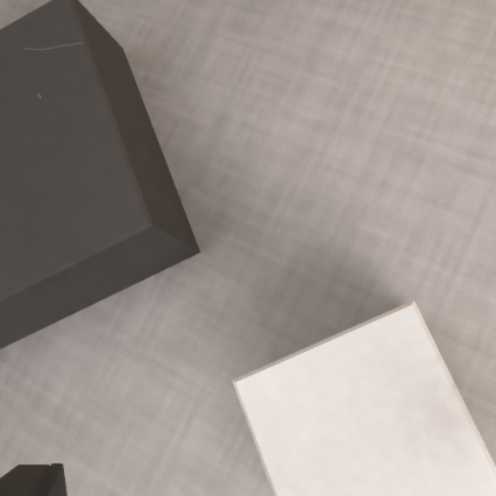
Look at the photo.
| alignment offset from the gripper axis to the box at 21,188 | 0.06 m left, 0.03 m up |
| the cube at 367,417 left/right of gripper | right |
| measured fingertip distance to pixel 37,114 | 0.11 m |
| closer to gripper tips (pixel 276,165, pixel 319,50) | pixel 276,165 |
